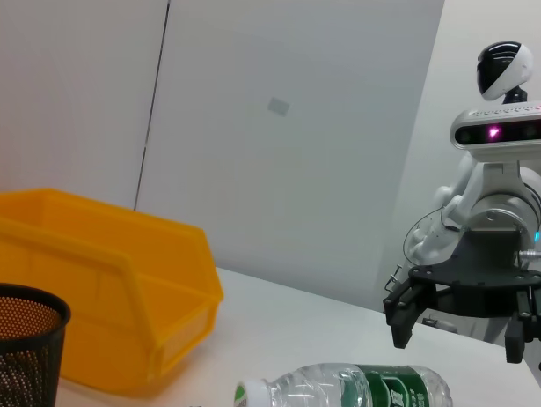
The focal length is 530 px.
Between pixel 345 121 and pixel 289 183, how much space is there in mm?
125

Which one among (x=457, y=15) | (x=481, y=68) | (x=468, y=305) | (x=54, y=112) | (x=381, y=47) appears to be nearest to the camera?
(x=468, y=305)

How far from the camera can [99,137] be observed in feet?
2.336

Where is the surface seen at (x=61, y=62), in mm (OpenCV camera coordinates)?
(-232, -157, 599)

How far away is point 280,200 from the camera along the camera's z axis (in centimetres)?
82.4

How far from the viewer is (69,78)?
24.36 inches

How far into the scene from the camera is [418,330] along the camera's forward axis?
72.6cm

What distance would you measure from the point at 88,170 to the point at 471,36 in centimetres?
200.6

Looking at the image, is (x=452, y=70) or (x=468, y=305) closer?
(x=468, y=305)

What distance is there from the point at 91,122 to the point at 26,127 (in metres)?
0.122

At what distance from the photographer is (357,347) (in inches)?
24.75

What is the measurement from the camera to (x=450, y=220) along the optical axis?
1871 millimetres

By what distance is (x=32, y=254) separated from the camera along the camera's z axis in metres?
0.425

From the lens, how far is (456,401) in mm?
543

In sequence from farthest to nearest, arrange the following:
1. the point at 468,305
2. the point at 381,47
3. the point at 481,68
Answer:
the point at 481,68 > the point at 381,47 > the point at 468,305

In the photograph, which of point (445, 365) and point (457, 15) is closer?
point (445, 365)

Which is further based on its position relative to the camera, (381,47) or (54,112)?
(381,47)

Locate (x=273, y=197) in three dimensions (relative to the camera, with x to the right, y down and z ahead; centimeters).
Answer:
(0.4, -0.9, 82.5)

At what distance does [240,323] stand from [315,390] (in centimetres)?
23.1

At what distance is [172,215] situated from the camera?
2.788ft

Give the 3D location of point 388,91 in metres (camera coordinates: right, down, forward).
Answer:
(0.171, -0.163, 0.782)

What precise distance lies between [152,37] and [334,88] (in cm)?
27.6

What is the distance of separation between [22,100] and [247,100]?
0.342 m
